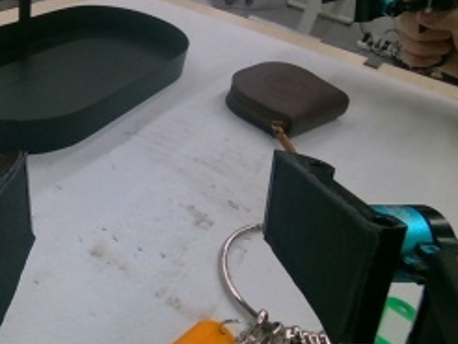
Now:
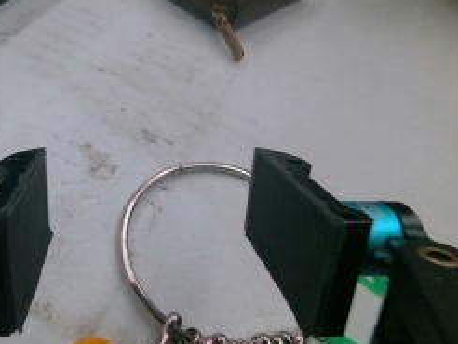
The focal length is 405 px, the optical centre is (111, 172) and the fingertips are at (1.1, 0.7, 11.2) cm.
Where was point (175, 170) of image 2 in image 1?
[253, 227]
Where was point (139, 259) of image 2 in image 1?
[235, 279]
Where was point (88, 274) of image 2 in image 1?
[202, 284]
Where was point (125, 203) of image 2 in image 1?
[221, 245]
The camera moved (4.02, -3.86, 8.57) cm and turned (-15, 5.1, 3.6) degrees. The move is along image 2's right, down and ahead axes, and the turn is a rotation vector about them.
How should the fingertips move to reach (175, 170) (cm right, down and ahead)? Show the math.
In image 1: (253, 227)
Lens distortion: small
Without the rotation = (253, 227) rotated by (15, -5.1, -3.6) degrees = (213, 113)
Shift in y = 113 - 170 = -57 px
Pixels from centre = 113 - 172 = -59 px
Depth = (focal length * move down - pixels from centre * move ahead) / shift = (405 * (-3.86) - (-59) * 8.57) / (-57) = (-1563.3 - (-505.63)) / (-57) = -1057.67 / (-57) = 18.6 cm
Right of the camera = (x - centre x) * depth / focal length = (175 - 111) * 18.6 / 405 = 2.9 cm
Down from the camera = (y - centre y) * depth / focal length = (170 - 172) * 18.6 / 405 = -0.1 cm
Offset = (right, down, depth) - fingertips = (2.9, -0.1, 18.6) - (1.1, 0.7, 11.2) = (1.8, -0.8, 7.4) cm
Is that point where the fingertips would close? no
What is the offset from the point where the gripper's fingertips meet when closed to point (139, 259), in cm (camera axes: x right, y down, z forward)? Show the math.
In image 1: (235, 279)
Lens distortion: small
Without the rotation = (235, 279) rotated by (15, -5.1, -3.6) degrees = (196, 163)
Shift in y = 163 - 259 = -96 px
Pixels from centre = 163 - 172 = -9 px
Depth = (focal length * move down - pixels from centre * move ahead) / shift = (405 * (-3.86) - (-9) * 8.57) / (-96) = (-1563.3 - (-77.13)) / (-96) = -1486.17 / (-96) = 15.5 cm
Right of the camera = (x - centre x) * depth / focal length = (139 - 111) * 15.5 / 405 = 1.1 cm
Down from the camera = (y - centre y) * depth / focal length = (259 - 172) * 15.5 / 405 = 3.3 cm
Offset = (right, down, depth) - fingertips = (1.1, 3.3, 15.5) - (1.1, 0.7, 11.2) = (0.0, 2.6, 4.3) cm
Is that point where the fingertips would close? no
